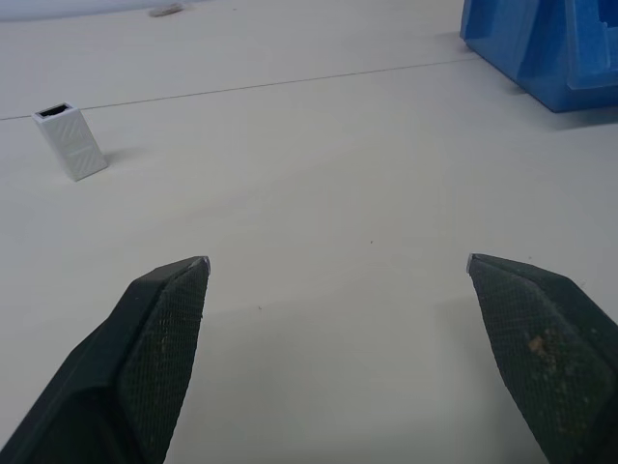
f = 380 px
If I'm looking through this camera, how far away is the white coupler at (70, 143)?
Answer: around 7.7 in
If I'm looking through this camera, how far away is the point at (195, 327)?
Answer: around 3.5 in
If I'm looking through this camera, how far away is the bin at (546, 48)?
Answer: around 8.2 in
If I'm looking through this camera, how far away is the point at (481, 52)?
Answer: around 11.2 in
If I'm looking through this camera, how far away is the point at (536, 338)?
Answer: around 2.8 in
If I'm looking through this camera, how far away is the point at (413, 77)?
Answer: around 10.7 in
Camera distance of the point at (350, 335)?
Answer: around 4.5 in
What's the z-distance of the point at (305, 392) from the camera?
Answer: around 4.0 in
